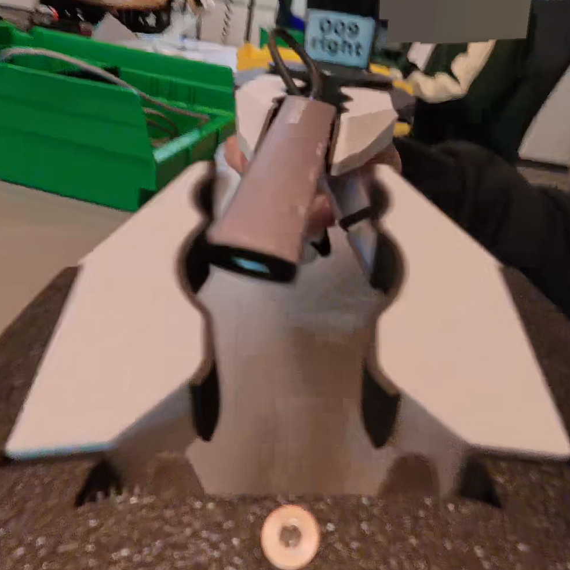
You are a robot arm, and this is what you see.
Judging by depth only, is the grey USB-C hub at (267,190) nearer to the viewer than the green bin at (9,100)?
yes
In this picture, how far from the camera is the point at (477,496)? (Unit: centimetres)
About 6.8 centimetres from the camera.
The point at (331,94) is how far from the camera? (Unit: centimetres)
Maybe 23.5 centimetres.
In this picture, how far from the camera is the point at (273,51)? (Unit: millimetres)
I'd say 200 millimetres.
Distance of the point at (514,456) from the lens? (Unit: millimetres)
Its depth is about 66 millimetres.
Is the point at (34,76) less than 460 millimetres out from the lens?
yes
